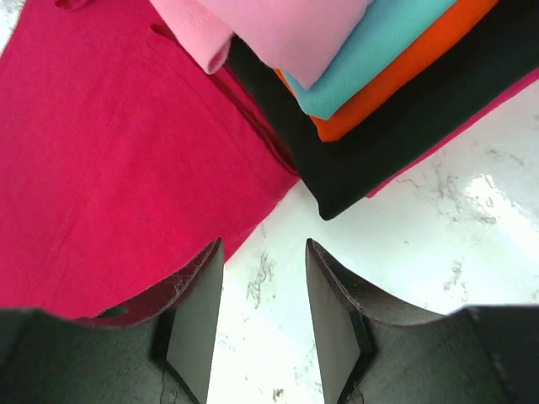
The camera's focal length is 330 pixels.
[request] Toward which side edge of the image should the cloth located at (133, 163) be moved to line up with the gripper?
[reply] right
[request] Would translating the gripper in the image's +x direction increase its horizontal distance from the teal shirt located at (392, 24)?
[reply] no
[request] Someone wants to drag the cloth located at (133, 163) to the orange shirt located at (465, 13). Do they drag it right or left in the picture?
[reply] right
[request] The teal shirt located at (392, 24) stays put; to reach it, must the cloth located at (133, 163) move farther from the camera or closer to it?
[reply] closer
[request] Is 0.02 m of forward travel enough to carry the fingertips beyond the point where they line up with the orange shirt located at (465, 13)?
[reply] no
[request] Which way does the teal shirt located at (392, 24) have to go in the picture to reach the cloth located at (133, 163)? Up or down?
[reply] down
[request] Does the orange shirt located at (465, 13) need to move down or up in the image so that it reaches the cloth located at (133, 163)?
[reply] down
